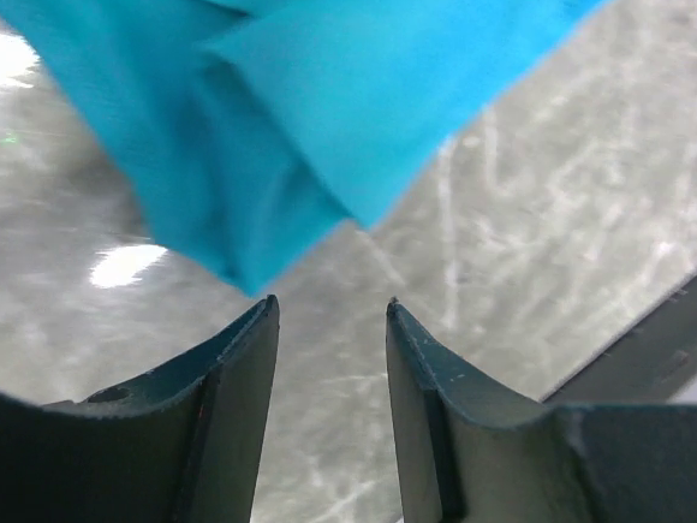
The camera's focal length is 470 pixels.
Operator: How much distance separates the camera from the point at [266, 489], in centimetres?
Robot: Estimated at 27.1 centimetres.
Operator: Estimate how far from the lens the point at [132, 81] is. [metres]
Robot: Maybe 0.162 metres.
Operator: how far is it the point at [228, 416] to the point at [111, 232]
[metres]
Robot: Approximately 0.124 metres.
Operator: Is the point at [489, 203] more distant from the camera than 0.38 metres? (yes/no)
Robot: no
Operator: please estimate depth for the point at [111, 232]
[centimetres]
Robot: I'd say 18.5 centimetres.
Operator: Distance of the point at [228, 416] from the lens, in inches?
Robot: Maybe 3.6 inches.
